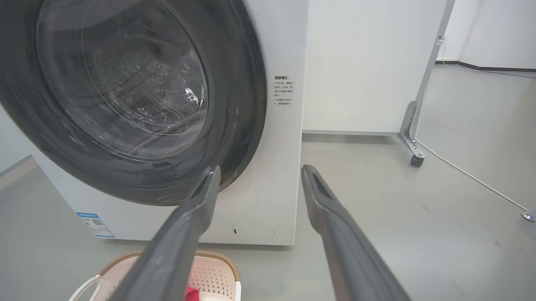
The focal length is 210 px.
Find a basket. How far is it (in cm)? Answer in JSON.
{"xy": [215, 276], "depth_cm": 48.2}
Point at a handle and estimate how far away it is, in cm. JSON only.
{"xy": [155, 280], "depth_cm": 5.6}
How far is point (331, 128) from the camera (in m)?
1.03
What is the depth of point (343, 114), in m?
0.98
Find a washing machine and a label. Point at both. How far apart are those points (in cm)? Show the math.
Washing machine: pixel (151, 85), depth: about 38.9 cm
Label: pixel (283, 82), depth: about 33.6 cm
Offset in the image plane: about 24.8 cm
Depth offset = 38.9 - 33.6 = 5.3 cm
Total distance = sqrt(offset in the image plane^2 + depth offset^2) = sqrt(24.8^2 + 5.3^2) = 25.4 cm
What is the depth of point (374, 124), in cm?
99.9
